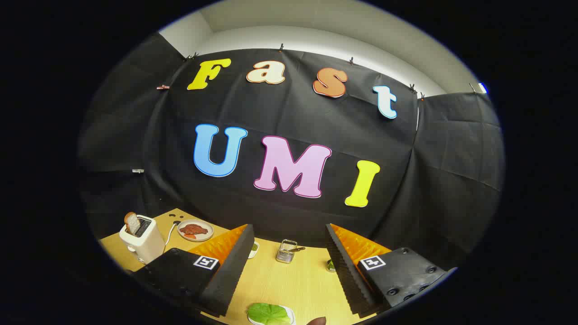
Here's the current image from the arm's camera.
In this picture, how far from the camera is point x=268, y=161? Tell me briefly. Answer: Looks like 0.720 metres.
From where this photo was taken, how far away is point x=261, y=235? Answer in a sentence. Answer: It's roughly 0.762 metres from the lens.
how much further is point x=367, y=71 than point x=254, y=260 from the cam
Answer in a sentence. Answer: I'd say 0.189 metres.
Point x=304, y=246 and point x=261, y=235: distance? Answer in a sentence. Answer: They're about 0.264 metres apart.
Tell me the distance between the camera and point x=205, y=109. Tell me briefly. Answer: About 0.697 metres from the camera.
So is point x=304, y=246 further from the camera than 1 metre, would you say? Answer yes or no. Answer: No
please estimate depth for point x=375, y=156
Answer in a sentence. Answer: That's 0.740 metres.
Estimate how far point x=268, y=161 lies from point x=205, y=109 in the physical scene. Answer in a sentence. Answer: My estimate is 0.532 metres.
